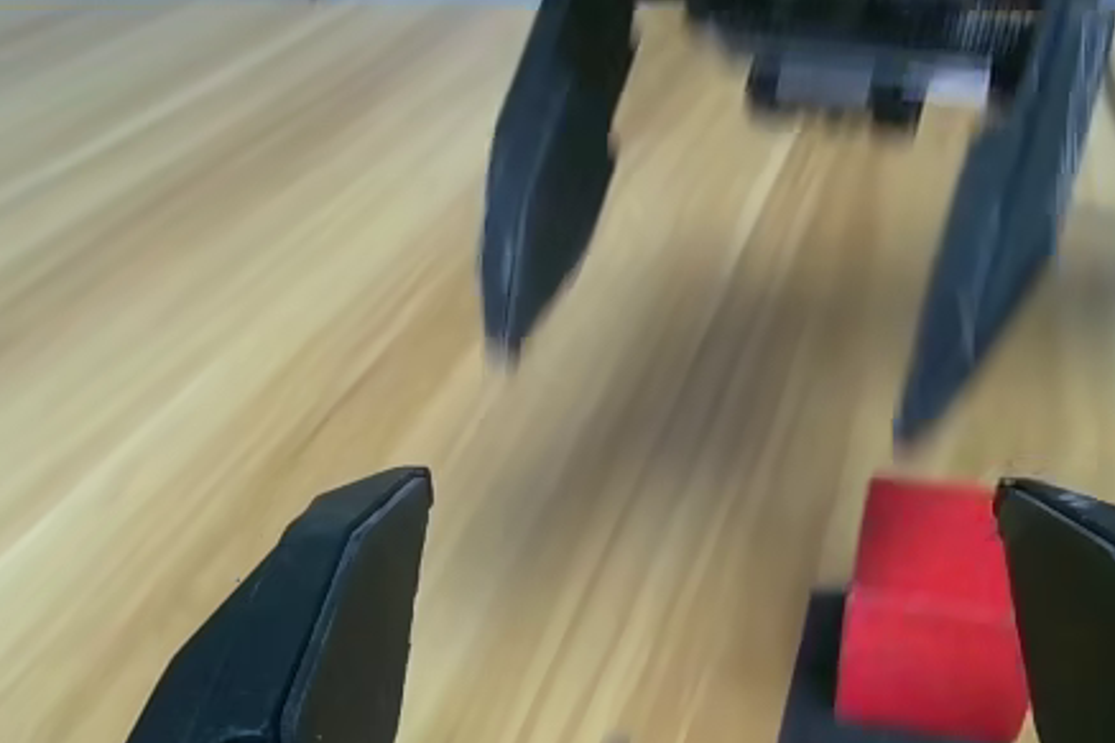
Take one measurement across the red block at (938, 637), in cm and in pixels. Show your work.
Actual size: about 5.5 cm
Endpoints: (927, 733), (957, 489)
Apparent size = sqrt((957 - 927)^2 + (733 - 489)^2) = 246 px
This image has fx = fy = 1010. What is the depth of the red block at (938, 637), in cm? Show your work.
Distance = focal length * actual size / apparent size = 1010 * 5.5 / 246 = 22.6 cm
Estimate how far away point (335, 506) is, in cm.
10.4
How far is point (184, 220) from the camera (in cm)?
48.0
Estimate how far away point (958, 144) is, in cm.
49.1
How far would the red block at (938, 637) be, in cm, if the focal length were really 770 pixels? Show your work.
Distance = focal length * actual size / apparent size = 770 * 5.5 / 246 = 17.2 cm
